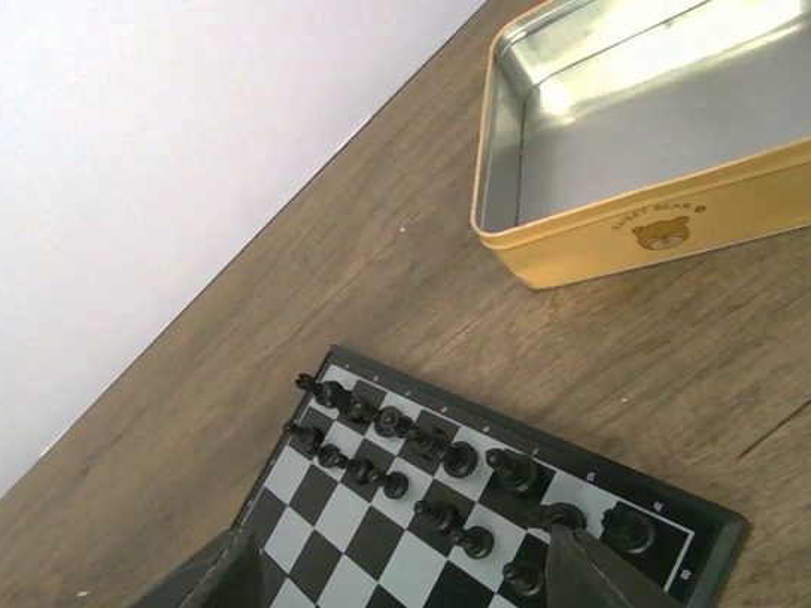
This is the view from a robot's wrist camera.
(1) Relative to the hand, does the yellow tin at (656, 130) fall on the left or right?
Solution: right
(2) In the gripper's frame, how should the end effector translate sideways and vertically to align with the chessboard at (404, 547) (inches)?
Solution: 0.1 right; 5.9 down
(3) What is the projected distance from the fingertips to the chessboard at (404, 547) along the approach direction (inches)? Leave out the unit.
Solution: 6.5
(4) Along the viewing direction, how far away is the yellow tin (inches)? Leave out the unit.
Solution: 13.8
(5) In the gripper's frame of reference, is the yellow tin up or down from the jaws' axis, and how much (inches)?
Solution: 1.9 up
